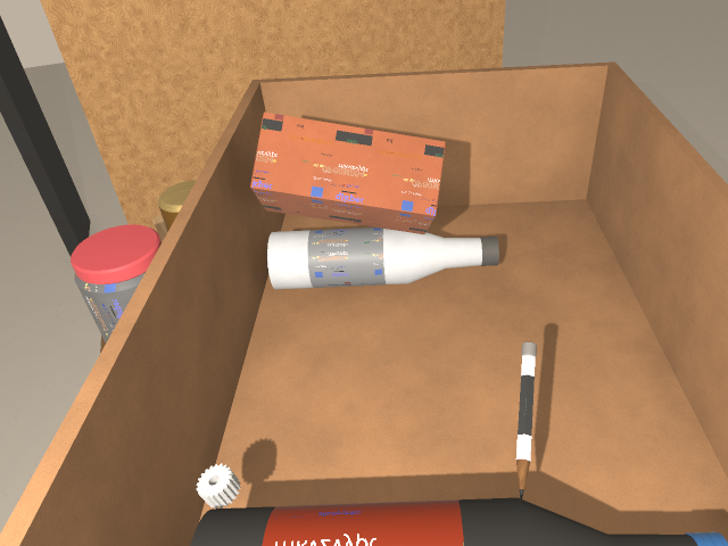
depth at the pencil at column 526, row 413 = 376 millimeters
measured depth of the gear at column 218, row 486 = 366 millimeters
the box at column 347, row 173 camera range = 508 millimeters
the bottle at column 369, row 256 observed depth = 580 millimeters
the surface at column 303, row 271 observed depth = 589 millimeters
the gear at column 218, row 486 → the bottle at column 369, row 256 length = 276 millimeters
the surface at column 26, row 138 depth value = 2014 millimeters
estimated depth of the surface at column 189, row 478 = 410 millimeters
